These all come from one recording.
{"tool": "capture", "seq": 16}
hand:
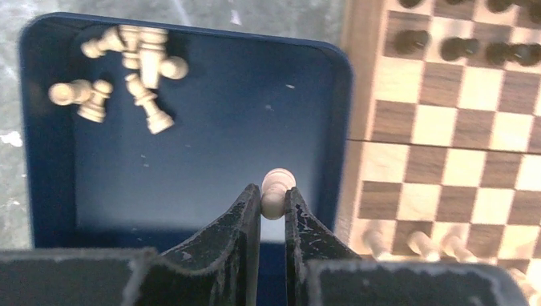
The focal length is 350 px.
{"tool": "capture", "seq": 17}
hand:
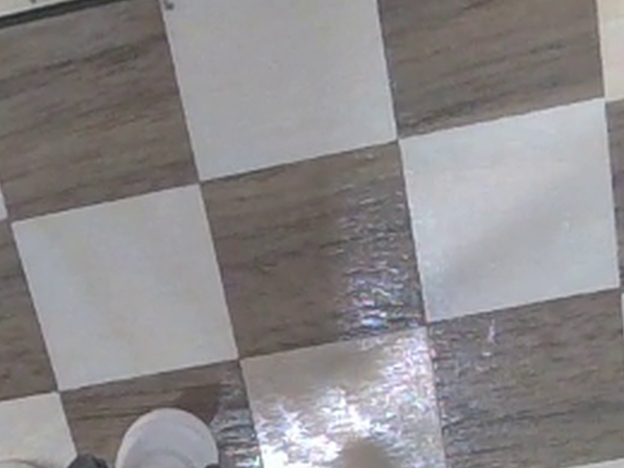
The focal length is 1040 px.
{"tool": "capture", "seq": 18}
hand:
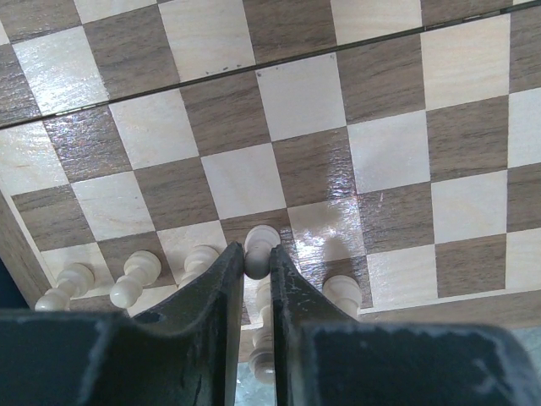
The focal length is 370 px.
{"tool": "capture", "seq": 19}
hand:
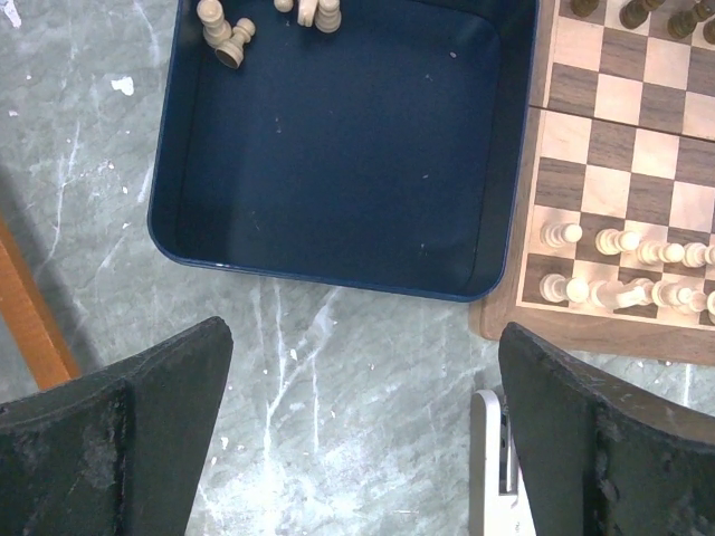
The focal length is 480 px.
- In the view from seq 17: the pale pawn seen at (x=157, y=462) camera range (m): 0.141
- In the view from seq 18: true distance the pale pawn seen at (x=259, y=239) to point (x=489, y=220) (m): 0.100
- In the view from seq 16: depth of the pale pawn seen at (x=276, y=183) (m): 0.143
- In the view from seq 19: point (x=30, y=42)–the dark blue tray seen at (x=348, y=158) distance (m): 0.195
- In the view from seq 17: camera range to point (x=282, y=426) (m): 0.172
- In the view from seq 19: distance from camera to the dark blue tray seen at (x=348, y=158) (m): 0.302
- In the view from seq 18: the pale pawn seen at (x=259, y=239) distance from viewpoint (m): 0.158
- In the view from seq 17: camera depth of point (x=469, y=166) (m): 0.163
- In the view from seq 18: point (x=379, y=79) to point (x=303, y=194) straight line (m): 0.054
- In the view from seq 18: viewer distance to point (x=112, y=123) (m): 0.151
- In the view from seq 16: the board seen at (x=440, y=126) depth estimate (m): 0.241
